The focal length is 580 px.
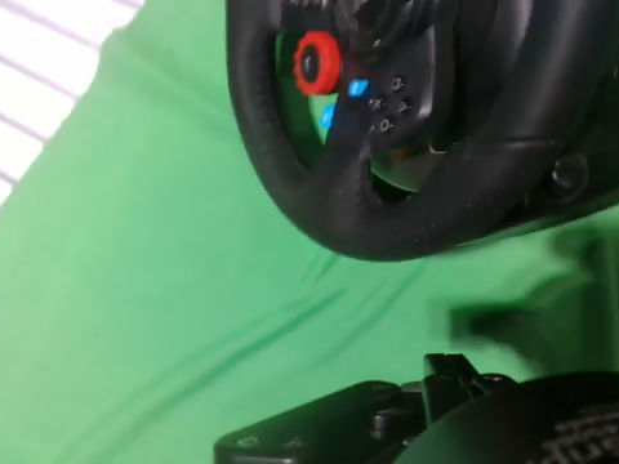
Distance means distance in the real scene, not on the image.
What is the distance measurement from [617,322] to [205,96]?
367 millimetres

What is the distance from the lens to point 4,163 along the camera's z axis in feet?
1.702

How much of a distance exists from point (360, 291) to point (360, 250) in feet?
0.512

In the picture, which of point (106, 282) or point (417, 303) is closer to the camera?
point (417, 303)

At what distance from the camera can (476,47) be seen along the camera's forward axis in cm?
28.7

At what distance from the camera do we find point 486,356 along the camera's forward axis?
44.7 centimetres

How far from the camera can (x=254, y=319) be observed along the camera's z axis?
1.564ft

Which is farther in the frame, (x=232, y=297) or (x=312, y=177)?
(x=232, y=297)

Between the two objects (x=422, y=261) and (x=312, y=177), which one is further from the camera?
(x=422, y=261)

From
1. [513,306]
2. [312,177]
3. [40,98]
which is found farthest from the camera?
[40,98]

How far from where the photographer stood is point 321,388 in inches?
18.43

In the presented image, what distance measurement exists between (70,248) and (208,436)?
19.4cm

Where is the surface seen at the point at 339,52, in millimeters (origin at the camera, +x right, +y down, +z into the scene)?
(17, -101, 328)

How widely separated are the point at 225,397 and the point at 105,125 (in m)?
0.246

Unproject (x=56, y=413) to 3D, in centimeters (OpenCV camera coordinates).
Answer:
(-21.1, 15.1, 50.3)

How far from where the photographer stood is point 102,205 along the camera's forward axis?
0.499 m

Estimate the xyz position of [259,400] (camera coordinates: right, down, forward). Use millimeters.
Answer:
(-40, 136, 476)

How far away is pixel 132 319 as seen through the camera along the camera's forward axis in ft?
1.621

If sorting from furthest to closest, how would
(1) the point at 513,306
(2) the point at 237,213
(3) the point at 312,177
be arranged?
(2) the point at 237,213, (1) the point at 513,306, (3) the point at 312,177

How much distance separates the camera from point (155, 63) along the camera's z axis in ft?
1.601

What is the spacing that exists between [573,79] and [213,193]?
33.0 centimetres

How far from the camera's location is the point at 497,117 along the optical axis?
224 millimetres

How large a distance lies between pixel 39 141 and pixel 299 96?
25.1 cm
